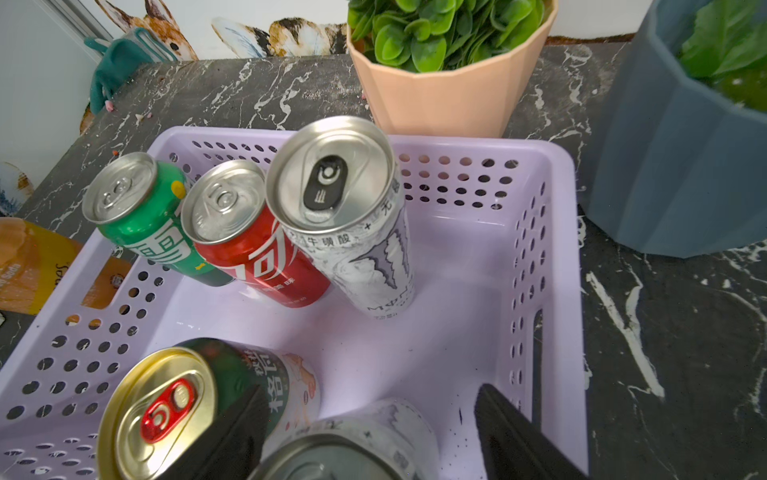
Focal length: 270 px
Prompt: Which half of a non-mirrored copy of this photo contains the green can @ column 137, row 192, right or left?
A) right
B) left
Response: B

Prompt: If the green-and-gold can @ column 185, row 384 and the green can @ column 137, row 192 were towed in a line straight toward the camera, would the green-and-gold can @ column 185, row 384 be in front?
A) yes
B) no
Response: A

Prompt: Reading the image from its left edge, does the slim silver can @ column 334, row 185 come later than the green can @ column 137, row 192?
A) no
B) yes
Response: B

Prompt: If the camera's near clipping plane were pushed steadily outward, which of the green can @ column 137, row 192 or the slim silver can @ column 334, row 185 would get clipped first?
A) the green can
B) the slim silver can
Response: B

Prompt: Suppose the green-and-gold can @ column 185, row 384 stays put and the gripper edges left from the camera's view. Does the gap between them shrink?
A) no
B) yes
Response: B

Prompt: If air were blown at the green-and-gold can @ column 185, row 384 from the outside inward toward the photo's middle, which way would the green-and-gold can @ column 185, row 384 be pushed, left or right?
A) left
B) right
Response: B

